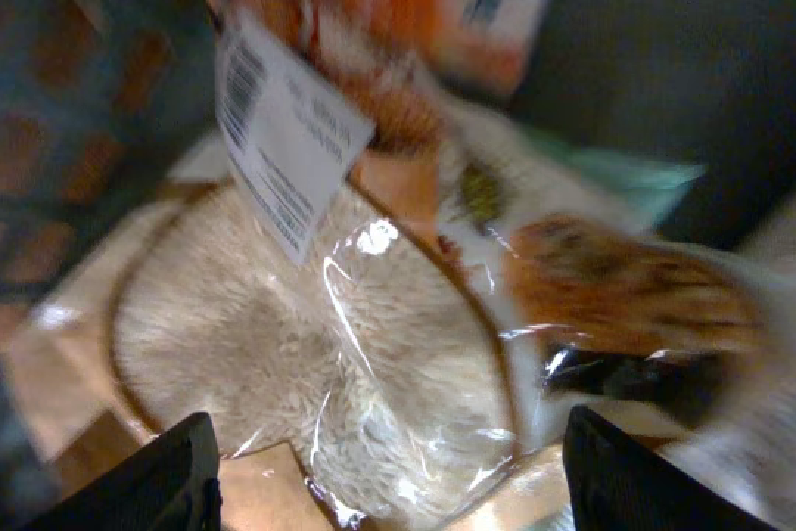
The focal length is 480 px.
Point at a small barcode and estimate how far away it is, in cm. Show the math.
Pixel: (246, 67)
Edges: (230, 135), (251, 50)
Size in the image = sqrt((251 - 230)**2 + (135 - 50)**2) = 88 px
True size ~ 2.3 cm
Depth = focal length * true size / size in the image = 480 * 2.3 / 88 = 12.5 cm
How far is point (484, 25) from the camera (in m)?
0.127
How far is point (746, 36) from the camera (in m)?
0.121
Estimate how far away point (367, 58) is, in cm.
9.9
